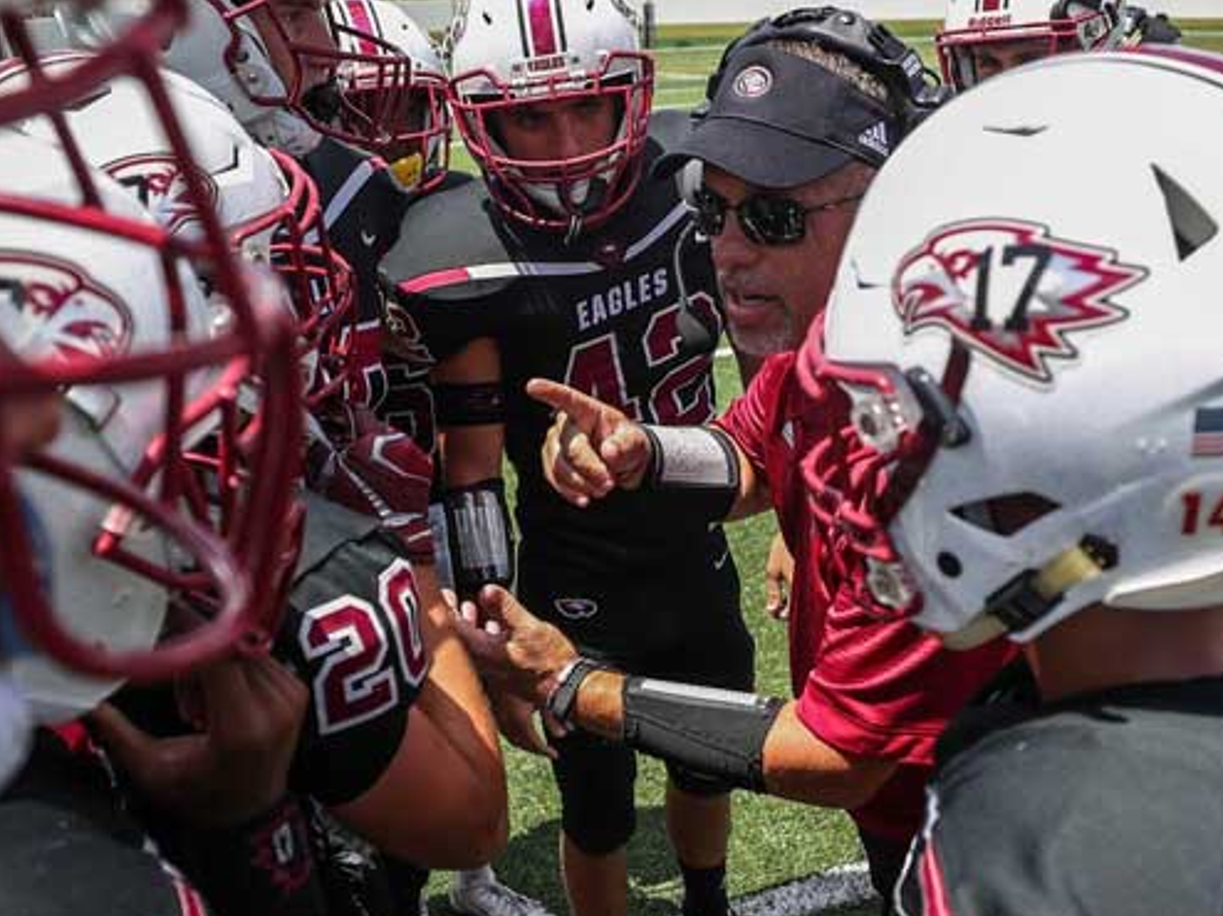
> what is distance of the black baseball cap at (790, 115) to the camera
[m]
1.43
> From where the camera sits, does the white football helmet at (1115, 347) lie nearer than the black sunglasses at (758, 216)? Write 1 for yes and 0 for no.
1
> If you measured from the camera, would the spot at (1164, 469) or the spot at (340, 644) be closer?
spot at (1164, 469)
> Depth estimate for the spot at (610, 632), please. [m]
1.66
